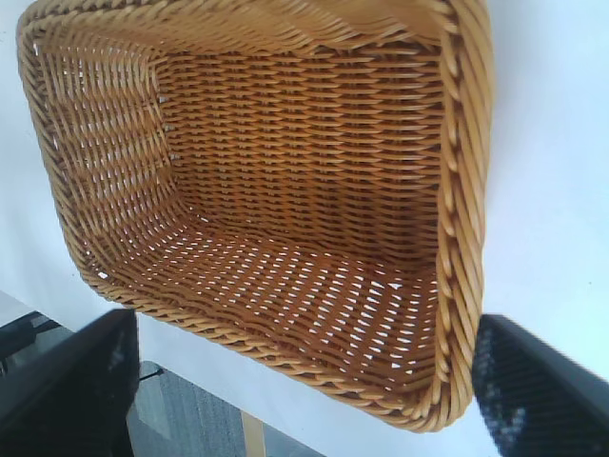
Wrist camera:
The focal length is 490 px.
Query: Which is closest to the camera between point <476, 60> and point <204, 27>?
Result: Point <476, 60>.
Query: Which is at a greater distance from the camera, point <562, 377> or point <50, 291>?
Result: Point <50, 291>.
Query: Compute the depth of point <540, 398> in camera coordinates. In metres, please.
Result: Roughly 0.094 metres.
